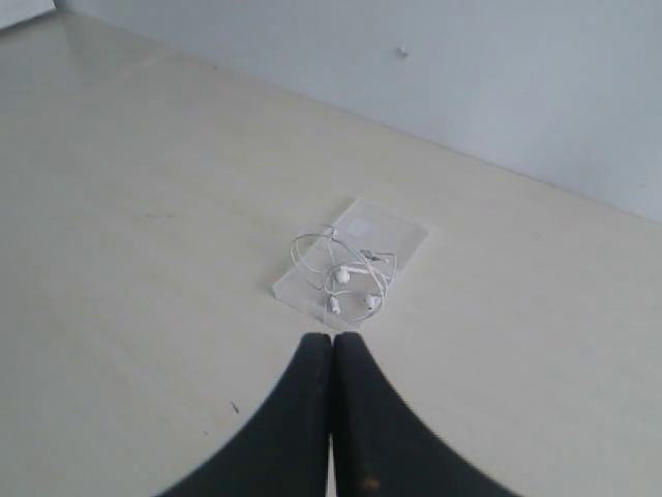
- the table located at (x=145, y=311) range from camera: 56.9 cm.
- the table located at (x=145, y=311)–the point at (x=57, y=449) distance: 15.7 cm.
- estimated depth of the point at (x=154, y=36): 107.4 cm.
- the point at (x=57, y=449) depth estimate: 45.8 cm.
